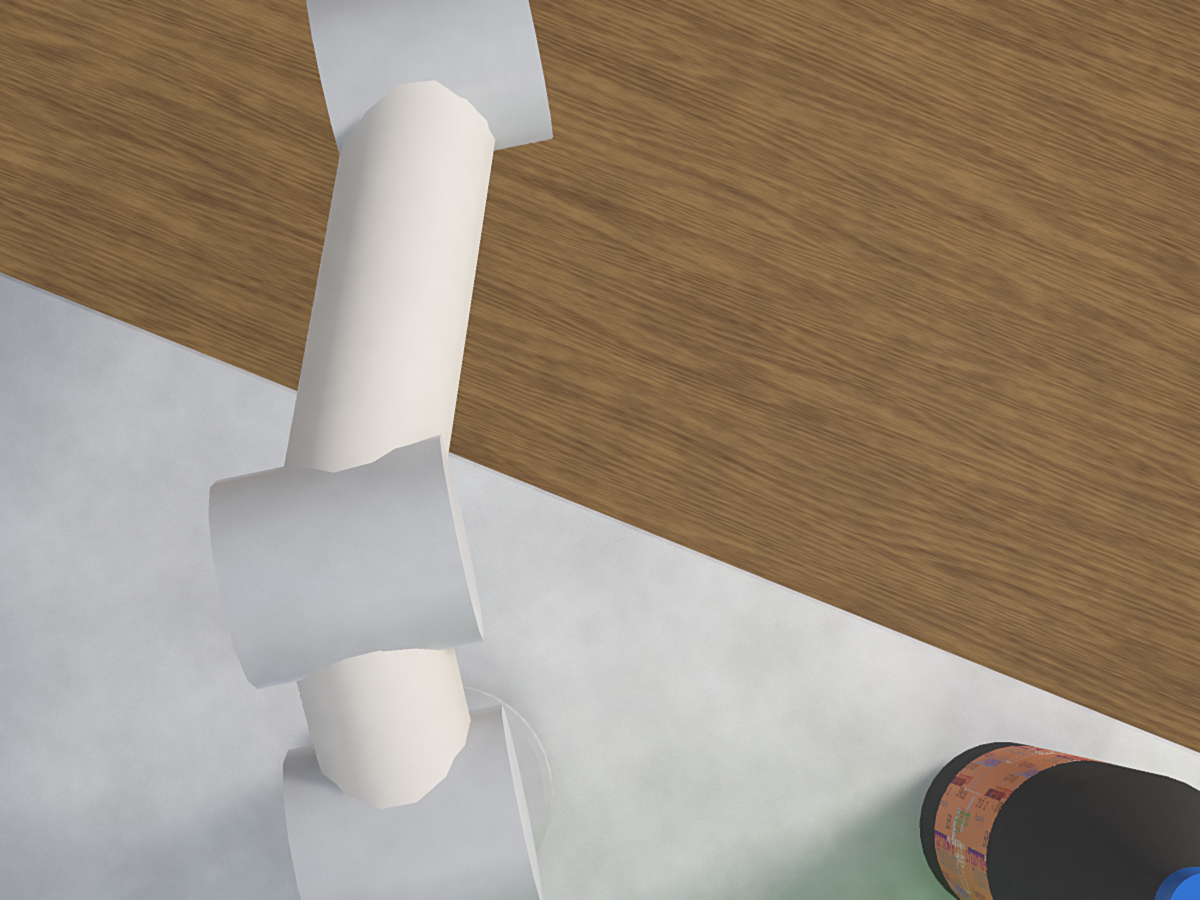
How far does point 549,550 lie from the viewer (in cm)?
97.0

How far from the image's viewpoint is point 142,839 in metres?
0.952

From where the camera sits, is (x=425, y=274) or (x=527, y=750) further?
(x=527, y=750)

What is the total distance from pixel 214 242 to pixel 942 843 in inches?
48.00

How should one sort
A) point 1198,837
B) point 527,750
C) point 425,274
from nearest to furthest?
point 1198,837
point 425,274
point 527,750

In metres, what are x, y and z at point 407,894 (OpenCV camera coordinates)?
(-0.076, 0.175, 0.736)

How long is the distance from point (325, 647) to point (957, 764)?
0.376 metres

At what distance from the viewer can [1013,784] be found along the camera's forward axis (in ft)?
2.680

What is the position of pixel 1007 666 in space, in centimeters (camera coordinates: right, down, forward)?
(40.9, 21.7, 187.3)

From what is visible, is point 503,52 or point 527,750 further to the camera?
point 527,750

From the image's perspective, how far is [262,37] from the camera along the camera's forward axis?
1928 millimetres

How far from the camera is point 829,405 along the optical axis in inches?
74.69

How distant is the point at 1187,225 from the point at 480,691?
1.236 meters

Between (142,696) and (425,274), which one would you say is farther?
(142,696)

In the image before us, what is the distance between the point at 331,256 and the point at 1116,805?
1.237 ft

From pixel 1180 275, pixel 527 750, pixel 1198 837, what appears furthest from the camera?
pixel 1180 275

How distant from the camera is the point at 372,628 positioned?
706mm

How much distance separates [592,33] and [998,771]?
1235 millimetres

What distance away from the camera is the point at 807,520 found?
6.184 feet

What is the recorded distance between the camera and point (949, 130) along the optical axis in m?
1.929

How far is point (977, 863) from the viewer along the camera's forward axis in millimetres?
821

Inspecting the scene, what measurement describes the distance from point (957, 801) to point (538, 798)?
0.667 ft

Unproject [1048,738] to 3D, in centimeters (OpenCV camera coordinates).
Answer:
(23.1, 14.9, 96.4)
